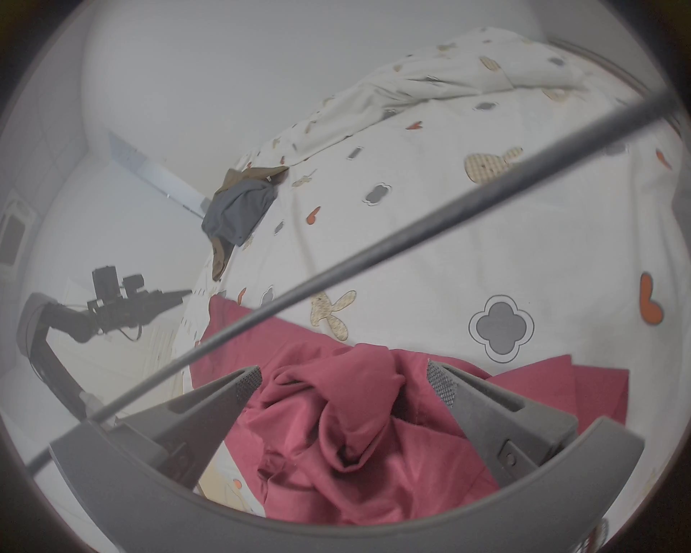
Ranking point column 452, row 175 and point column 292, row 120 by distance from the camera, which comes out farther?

Point column 292, row 120

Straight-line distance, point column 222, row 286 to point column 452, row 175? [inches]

24.6 in

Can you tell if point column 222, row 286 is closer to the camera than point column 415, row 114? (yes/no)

No

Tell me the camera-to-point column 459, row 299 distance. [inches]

5.4 in

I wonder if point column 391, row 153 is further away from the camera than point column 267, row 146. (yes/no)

No

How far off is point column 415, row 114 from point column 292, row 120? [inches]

37.6 in

